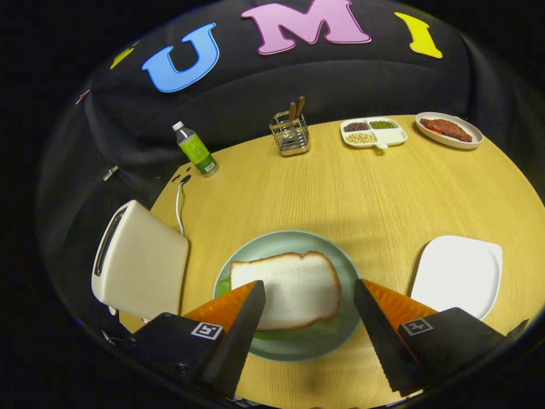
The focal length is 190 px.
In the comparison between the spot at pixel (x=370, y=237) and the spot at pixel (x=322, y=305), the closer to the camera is the spot at pixel (x=322, y=305).
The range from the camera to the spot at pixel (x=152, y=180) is eighty-eight centimetres.
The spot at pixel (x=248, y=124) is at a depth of sixty-three centimetres.
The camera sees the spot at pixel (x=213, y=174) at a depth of fifty-seven centimetres.
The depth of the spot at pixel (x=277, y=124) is thirty-nine centimetres.
